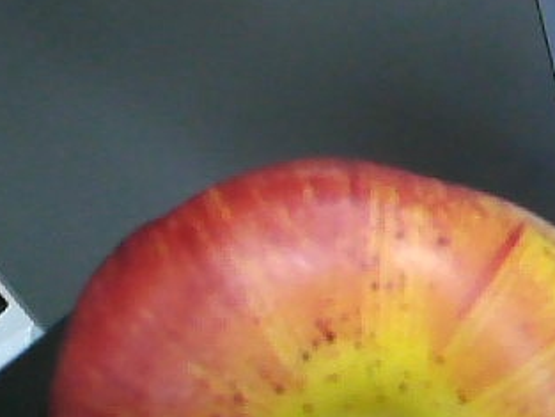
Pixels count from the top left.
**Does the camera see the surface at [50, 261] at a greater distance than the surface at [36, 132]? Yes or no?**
No

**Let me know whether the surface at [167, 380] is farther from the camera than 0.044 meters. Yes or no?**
Yes

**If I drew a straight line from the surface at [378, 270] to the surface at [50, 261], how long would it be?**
~1.8 meters

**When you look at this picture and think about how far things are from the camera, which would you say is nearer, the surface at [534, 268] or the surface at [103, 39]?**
The surface at [534, 268] is closer to the camera.

